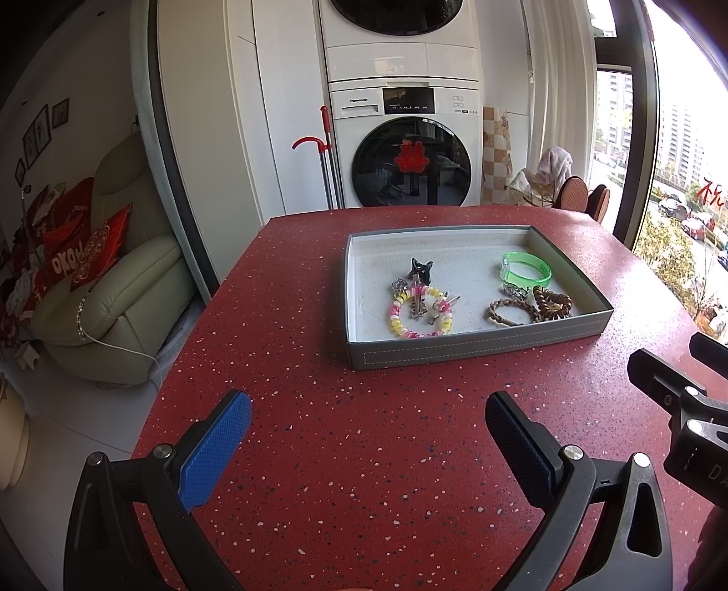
Input: Depth of the point at (462, 174) from the viewer? [cm]
Output: 102.4
Input: Depth of the point at (209, 165) from the viewer? [cm]
Output: 71.1
Input: Depth of the point at (483, 270) from the viewer? [cm]
Output: 34.1
Input: Depth of the point at (476, 135) from the viewer? [cm]
Output: 91.3
